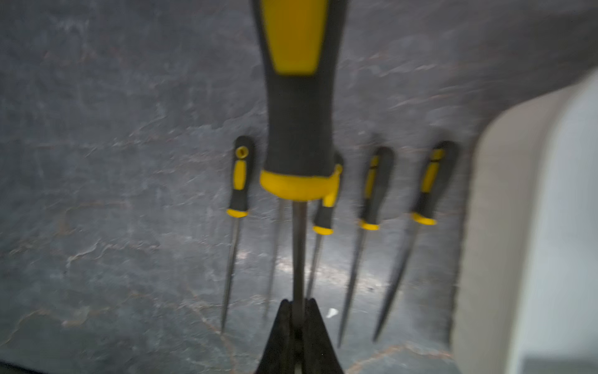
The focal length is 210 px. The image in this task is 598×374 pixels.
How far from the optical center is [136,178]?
7.28 inches

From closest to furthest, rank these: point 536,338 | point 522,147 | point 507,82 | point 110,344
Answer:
1. point 522,147
2. point 507,82
3. point 536,338
4. point 110,344

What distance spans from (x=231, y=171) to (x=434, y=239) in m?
0.182

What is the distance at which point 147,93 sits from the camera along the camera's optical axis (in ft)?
0.572

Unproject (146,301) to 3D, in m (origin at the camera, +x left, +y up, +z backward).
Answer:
(0.145, -0.101, -0.200)

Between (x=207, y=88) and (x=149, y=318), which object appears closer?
(x=207, y=88)

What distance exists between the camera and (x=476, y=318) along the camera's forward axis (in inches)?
6.11

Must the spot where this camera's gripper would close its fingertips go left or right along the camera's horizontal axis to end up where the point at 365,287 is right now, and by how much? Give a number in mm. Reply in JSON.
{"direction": "right", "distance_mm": 61}

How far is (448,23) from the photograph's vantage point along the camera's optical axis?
156mm

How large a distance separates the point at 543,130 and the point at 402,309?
0.512 feet

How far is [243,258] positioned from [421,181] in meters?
0.166

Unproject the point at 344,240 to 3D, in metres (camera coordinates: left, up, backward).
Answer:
(-0.042, -0.042, -0.183)

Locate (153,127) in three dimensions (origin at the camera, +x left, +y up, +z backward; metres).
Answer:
(0.122, 0.049, -0.178)

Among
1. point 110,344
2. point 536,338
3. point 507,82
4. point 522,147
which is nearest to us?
point 522,147

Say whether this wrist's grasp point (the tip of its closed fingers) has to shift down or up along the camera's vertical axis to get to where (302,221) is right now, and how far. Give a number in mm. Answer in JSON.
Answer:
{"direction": "up", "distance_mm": 42}

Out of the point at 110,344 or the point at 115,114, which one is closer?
the point at 115,114

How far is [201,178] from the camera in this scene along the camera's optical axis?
0.182 meters

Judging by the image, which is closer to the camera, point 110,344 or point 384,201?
point 384,201

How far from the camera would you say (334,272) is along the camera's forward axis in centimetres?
18.7

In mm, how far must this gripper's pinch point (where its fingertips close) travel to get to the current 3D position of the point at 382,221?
114

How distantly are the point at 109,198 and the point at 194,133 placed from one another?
98mm

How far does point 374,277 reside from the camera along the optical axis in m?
0.186

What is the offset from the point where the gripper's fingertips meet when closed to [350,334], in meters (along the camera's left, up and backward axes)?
(-0.050, -0.076, -0.099)

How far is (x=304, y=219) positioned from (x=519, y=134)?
0.509 ft

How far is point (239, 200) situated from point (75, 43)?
183 millimetres

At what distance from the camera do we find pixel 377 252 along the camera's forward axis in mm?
182

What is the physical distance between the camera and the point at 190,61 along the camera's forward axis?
0.555 feet
